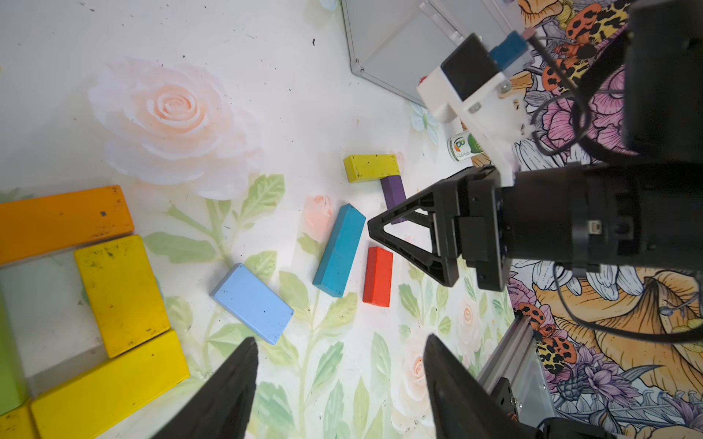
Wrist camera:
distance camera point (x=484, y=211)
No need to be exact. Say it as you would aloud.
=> Sixteen centimetres.
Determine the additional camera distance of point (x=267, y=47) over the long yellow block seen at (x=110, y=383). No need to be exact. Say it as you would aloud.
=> Thirteen centimetres.
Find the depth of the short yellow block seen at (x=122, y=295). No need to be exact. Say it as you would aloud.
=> Fourteen centimetres.
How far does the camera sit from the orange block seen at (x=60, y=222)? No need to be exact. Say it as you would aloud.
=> Thirteen centimetres.
